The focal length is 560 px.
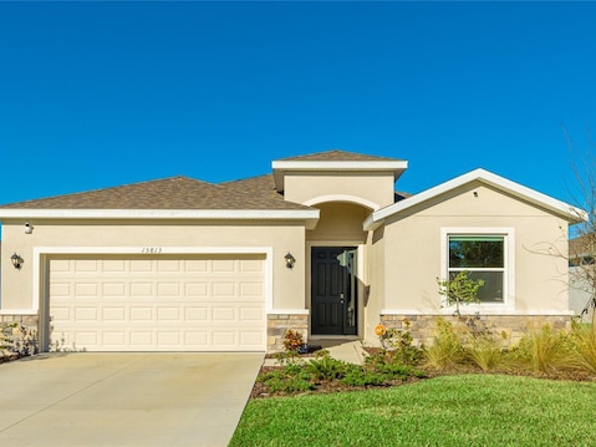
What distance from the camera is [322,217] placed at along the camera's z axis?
14648 mm

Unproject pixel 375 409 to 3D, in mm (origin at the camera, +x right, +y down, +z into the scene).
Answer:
(895, 2154, 6560)

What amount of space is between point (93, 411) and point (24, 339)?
5623mm

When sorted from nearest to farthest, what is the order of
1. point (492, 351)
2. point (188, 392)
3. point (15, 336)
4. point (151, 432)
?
point (151, 432)
point (188, 392)
point (492, 351)
point (15, 336)

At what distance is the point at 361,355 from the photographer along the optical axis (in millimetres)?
11349

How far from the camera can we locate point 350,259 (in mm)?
14741

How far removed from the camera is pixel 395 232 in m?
12.0

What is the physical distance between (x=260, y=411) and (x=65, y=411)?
7.82 feet

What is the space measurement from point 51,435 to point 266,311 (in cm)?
620

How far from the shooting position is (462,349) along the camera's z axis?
964cm

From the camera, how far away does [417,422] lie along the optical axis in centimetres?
594

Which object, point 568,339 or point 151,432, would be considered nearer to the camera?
point 151,432

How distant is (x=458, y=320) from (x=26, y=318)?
8847 millimetres

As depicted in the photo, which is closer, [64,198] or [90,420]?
[90,420]

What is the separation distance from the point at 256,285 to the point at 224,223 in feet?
4.86

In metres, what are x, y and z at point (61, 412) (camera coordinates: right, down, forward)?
(-2.82, 2.26, 6.71)

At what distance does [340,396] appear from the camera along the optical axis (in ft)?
23.7

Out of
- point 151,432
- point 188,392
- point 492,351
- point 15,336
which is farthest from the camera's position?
point 15,336

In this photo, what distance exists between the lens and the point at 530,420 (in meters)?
6.07

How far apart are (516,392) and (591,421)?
1336 millimetres

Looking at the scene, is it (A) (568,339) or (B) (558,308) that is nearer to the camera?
(A) (568,339)

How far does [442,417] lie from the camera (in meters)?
6.14

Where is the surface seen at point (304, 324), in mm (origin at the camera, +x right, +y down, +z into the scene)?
(127, 2083, 11658)
